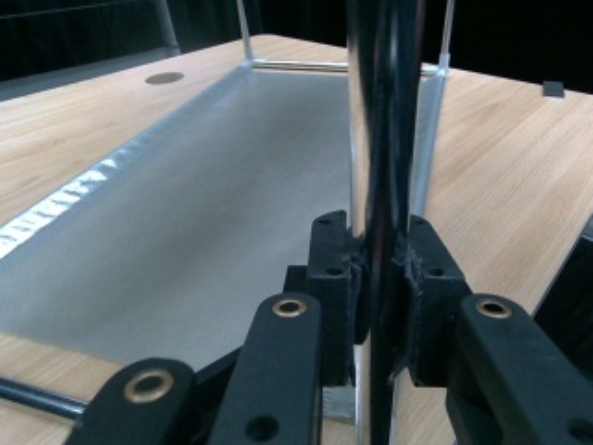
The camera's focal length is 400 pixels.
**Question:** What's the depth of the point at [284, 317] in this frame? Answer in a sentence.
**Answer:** The point at [284, 317] sits about 71 millimeters away.

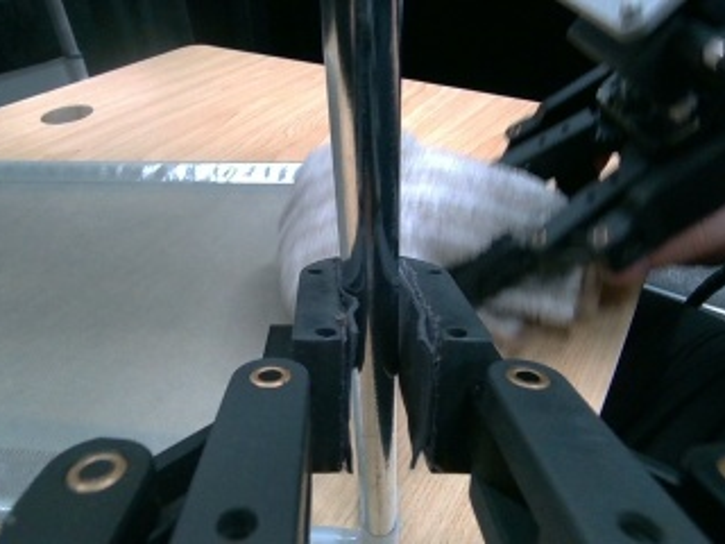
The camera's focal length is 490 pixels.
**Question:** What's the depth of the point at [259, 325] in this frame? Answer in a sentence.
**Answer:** The point at [259, 325] sits about 246 millimeters away.

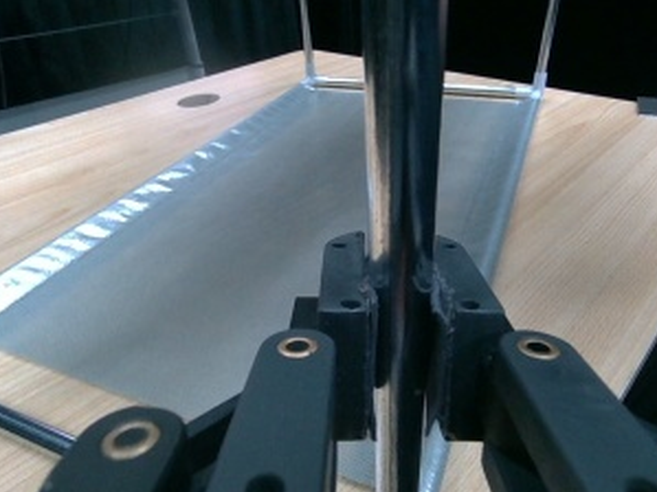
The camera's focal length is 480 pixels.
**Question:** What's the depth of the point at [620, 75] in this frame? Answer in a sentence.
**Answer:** The point at [620, 75] sits about 1033 millimeters away.

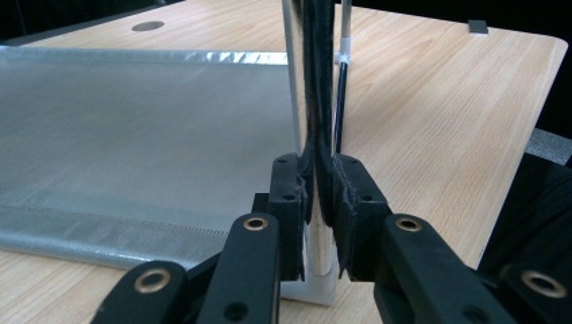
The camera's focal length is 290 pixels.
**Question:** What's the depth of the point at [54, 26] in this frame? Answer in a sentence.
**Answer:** The point at [54, 26] sits about 1478 millimeters away.

